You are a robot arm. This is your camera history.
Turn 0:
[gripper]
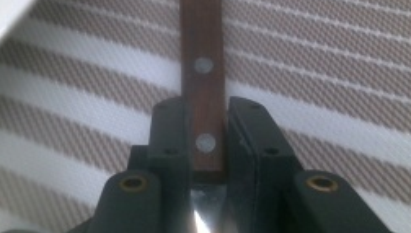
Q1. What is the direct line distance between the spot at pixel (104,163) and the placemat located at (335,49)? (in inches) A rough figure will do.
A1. 3

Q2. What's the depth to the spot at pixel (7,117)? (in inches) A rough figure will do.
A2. 4

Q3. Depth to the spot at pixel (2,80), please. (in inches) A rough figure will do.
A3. 5

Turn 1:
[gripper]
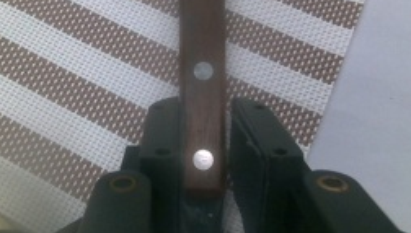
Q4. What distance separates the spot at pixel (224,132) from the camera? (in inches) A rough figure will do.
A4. 3

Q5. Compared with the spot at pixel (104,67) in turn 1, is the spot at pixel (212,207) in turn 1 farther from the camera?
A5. no

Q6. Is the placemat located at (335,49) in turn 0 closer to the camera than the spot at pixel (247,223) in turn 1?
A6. no

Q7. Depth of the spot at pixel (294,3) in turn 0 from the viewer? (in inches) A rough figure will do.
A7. 5

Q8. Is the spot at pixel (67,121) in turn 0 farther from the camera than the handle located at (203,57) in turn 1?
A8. yes

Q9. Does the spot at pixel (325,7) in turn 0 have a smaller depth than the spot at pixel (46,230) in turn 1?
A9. no

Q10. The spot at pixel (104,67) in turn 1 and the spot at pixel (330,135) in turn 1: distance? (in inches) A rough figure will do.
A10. 3

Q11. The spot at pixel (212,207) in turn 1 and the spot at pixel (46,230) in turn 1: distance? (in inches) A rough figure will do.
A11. 2

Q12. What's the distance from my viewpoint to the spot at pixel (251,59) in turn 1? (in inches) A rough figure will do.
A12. 5

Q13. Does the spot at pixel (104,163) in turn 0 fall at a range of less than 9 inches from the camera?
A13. yes

